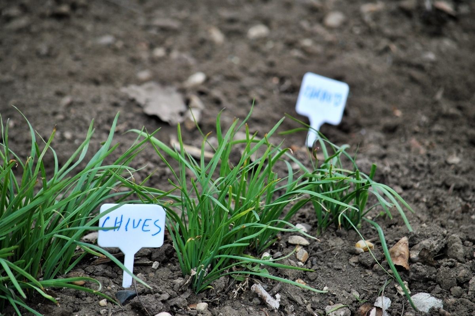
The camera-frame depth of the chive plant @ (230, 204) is 0.580 m.
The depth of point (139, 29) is 0.953 m.
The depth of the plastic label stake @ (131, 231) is 0.545 m.
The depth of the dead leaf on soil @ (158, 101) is 0.815 m.
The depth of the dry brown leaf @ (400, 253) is 0.572 m.
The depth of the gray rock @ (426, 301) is 0.542 m.
